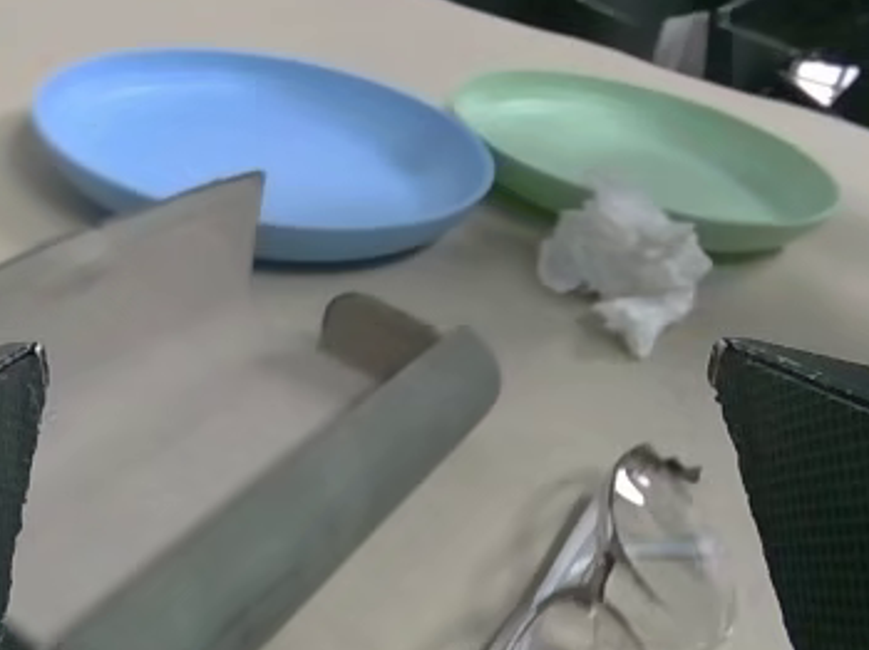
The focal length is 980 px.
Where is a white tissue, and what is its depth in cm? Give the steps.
Pixel: (619, 249)
Opposite edges: (565, 214), (688, 311)
Size in pixels = √((688 - 565)² + (311 - 214)²) = 157 px
True size ≈ 5.6 cm
Depth = focal length × true size / size in pixels = 980 × 5.6 / 157 = 35.0 cm
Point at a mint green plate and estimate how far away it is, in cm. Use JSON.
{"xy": [562, 135], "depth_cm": 52.2}
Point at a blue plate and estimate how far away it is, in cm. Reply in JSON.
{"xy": [376, 172], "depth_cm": 42.6}
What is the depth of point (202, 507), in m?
0.23
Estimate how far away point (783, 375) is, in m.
0.09
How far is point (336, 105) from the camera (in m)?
0.48
